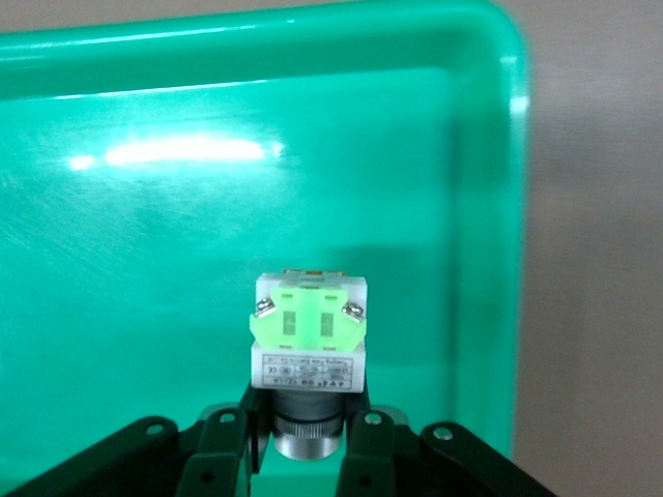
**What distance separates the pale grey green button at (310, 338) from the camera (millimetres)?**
130 mm

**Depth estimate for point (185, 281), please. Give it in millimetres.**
202 mm

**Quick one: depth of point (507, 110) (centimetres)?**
15.3 cm

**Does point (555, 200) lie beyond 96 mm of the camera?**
yep

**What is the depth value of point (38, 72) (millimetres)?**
168 mm

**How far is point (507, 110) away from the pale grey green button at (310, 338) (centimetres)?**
11.3 cm

